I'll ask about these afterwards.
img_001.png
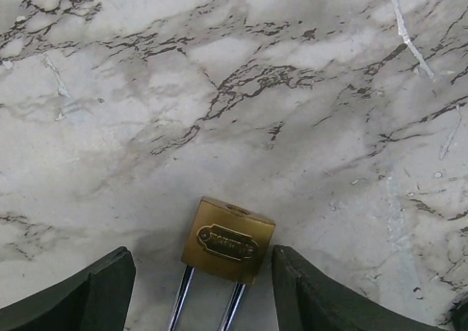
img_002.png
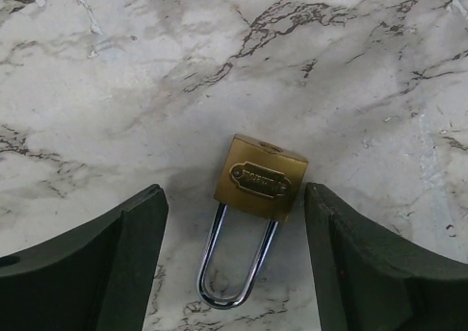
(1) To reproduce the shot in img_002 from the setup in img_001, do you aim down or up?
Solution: down
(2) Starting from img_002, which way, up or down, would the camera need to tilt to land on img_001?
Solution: up
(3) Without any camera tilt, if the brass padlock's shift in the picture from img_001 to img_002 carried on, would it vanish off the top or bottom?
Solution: top
